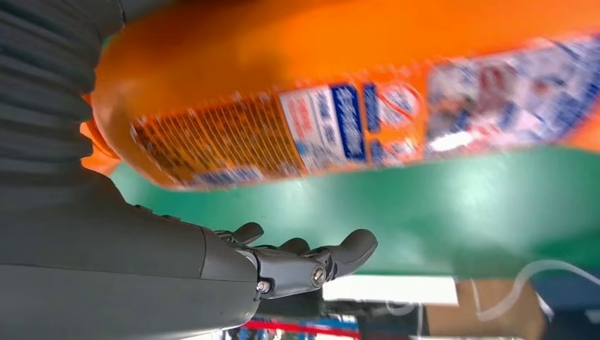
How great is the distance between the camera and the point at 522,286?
563 millimetres

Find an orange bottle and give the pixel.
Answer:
(339, 107)

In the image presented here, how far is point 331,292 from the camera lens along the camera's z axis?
0.685m
